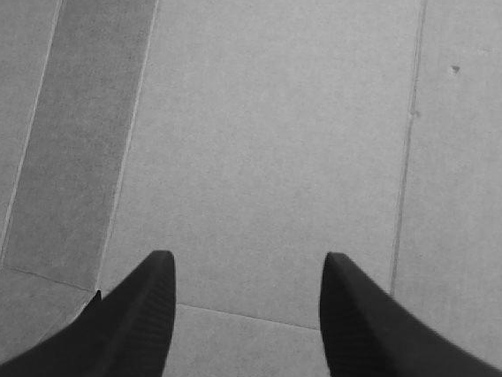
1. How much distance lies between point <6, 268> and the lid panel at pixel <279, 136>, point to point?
22.0 cm
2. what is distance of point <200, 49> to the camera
32.1 cm
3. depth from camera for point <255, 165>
30.2 cm
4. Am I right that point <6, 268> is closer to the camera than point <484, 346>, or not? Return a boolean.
false
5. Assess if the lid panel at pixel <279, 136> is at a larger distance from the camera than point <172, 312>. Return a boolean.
true
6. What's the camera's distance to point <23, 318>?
28.3 cm
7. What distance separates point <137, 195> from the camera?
30.7 cm
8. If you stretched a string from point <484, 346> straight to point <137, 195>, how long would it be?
23.9 cm
